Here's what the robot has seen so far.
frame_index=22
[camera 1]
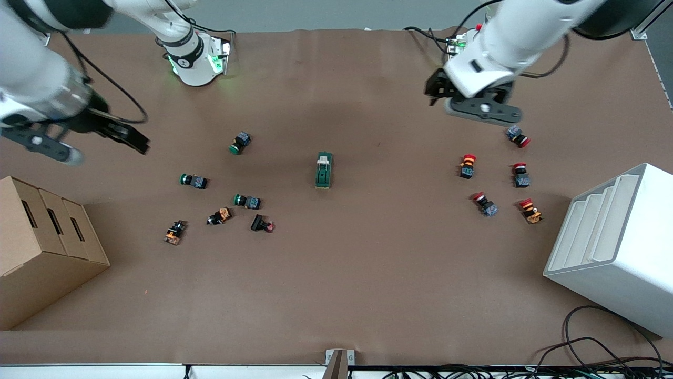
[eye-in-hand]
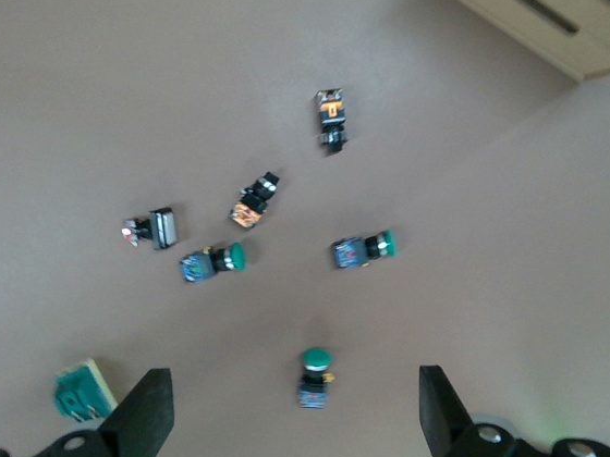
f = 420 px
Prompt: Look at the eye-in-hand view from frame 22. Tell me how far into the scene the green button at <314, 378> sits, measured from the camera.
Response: Close to 0.587 m.

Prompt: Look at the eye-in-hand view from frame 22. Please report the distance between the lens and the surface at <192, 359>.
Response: It's 0.600 m away.

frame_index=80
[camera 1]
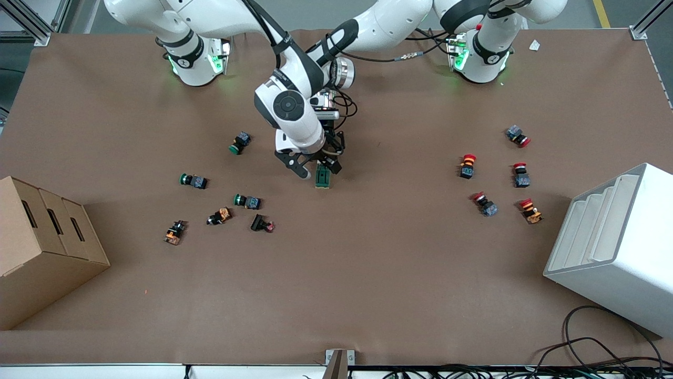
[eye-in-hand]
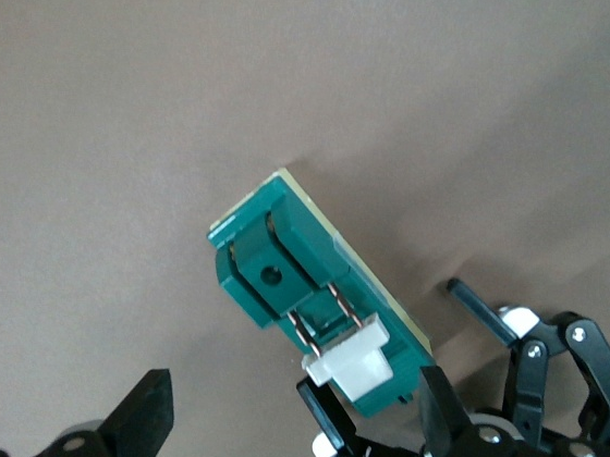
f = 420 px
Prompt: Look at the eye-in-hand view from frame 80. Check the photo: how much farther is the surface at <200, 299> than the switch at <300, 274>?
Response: Around 0.060 m, I think.

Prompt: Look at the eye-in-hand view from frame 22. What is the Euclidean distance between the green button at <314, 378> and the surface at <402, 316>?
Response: Looks like 0.151 m.

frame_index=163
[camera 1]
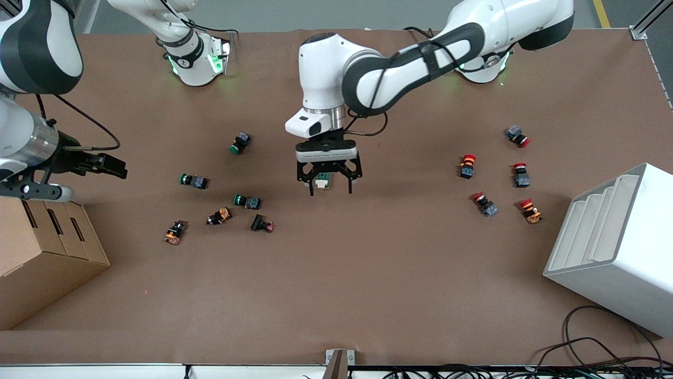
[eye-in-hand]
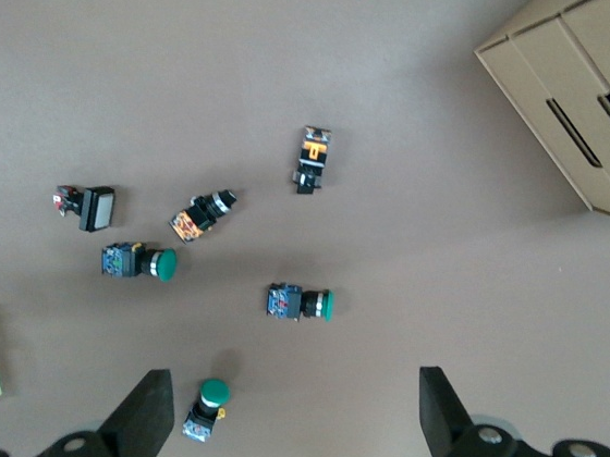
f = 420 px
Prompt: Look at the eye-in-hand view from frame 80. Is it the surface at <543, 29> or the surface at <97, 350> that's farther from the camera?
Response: The surface at <97, 350>, it's more distant.

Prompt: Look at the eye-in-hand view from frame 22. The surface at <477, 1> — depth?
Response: Close to 0.505 m.

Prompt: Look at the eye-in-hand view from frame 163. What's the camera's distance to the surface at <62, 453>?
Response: Estimated at 0.103 m.

